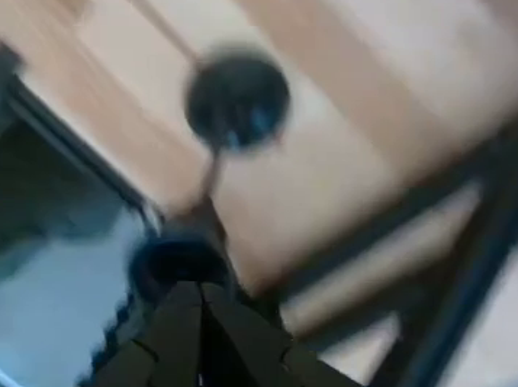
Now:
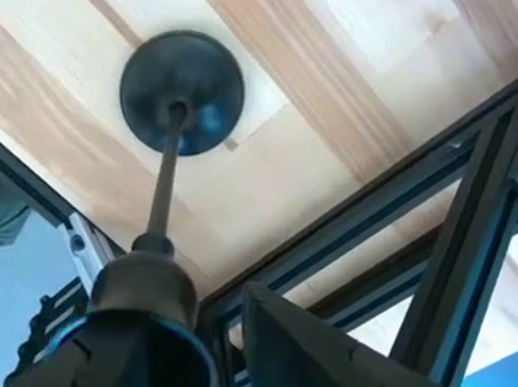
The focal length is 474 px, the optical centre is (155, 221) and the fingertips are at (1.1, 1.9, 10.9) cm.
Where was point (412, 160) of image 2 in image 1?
[455, 159]
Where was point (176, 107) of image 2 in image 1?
[228, 113]
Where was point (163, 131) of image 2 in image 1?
[218, 138]
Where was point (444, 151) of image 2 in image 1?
[485, 155]
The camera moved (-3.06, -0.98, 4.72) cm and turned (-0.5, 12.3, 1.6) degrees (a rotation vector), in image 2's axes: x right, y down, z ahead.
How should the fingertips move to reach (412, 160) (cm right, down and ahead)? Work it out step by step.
Same point in image 1: (455, 159)
Lens distortion: small
Without the rotation = (455, 159) rotated by (0.5, -12.3, -1.6) degrees = (326, 155)
Parallax in x = 326 - 412 = -86 px
Pixels from centre = 326 - 155 = 171 px
Depth = (focal length * move right - pixels from centre * move ahead) / parallax = (474 * (-3.06) - 171 * 4.72) / (-86) = (-1450.44 - 807.12) / (-86) = -2257.56 / (-86) = 26.3 cm
Right of the camera ≈ 14.4 cm
Down from the camera ≈ -3.5 cm
Offset = (right, down, depth) - fingertips = (14.4, -3.5, 26.3) - (1.1, 1.9, 10.9) = (13.3, -5.4, 15.4) cm
Between the fingers? no
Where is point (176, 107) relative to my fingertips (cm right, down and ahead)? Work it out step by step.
Same point in image 1: (228, 113)
Lens distortion: small
Without the rotation = (228, 113) rotated by (0.5, -12.3, -1.6) degrees = (123, 109)
Parallax in x = 123 - 176 = -53 px
Pixels from centre = 123 - 155 = -32 px
Depth = (focal length * move right - pixels from centre * move ahead) / parallax = (474 * (-3.06) - (-32) * 4.72) / (-53) = (-1450.44 - (-151.04)) / (-53) = -1299.4 / (-53) = 24.5 cm
Right of the camera = (x - centre x) * depth / focal length = (176 - 155) * 24.5 / 474 = 1.1 cm
Down from the camera = (y - centre y) * depth / focal length = (107 - 221) * 24.5 / 474 = -5.9 cm
Offset = (right, down, depth) - fingertips = (1.1, -5.9, 24.5) - (1.1, 1.9, 10.9) = (0.0, -7.8, 13.6) cm
Between the fingers? no
